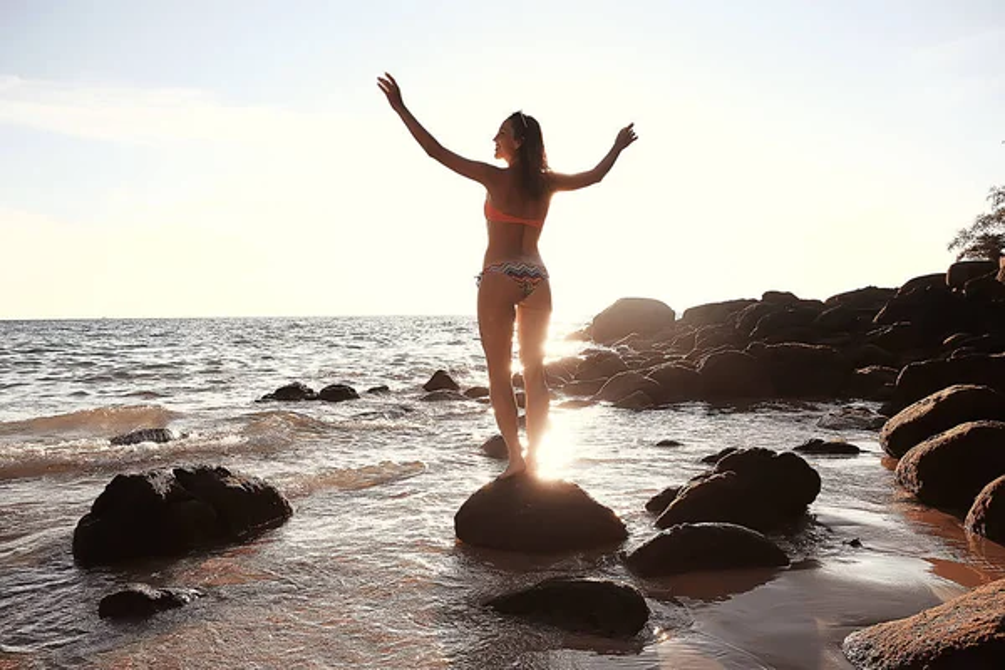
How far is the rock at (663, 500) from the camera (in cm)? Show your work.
Edge pixels: (649, 513), (677, 485)
Actual size ≈ 26.5 cm
Size in the image = √((677 − 649)² + (513 − 485)²) = 40 px
Focal length ≈ 770 px
Depth = focal length × actual size ÷ size in the image = 770 × 26.5 ÷ 40 = 510.1 cm
